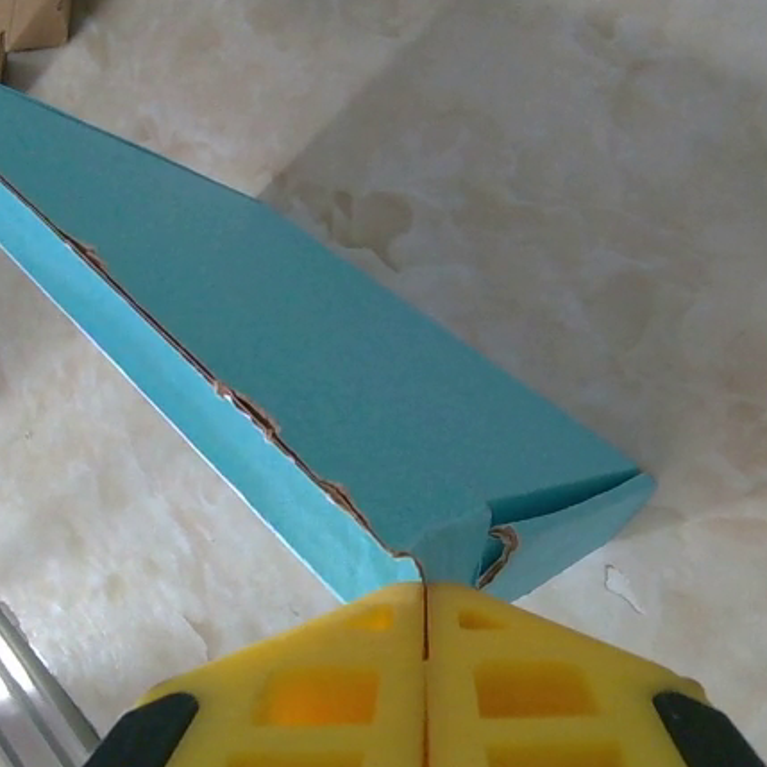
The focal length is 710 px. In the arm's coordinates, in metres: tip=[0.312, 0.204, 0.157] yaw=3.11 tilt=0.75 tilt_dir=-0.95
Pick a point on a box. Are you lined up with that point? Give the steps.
Box: at (261, 329)
Spot straight below the gripper: (554, 562)
Error right in the picture ≈ -0.054 m
Error up in the picture ≈ 0.047 m
Picture right, in the arm's axes = (cos(yaw), sin(yaw)) = (cos(3.11), sin(3.11)) = (-1.000, 0.032)
Picture up, in the arm's axes = (-sin(yaw), cos(yaw)) = (-0.032, -1.000)
Move = error right × picture right + error up × picture up = -0.054 × (-1.000, 0.032) + 0.047 × (-0.032, -1.000) = (0.052, -0.049) m
Target = tip + move = (0.312, 0.204) + (0.052, -0.049) = (0.364, 0.155) m
Distance to move = √(0.052² + (-0.049)²) = 0.071 m
Lined up (within 0.02 m)? 0.071 ≥ 0.02, so no
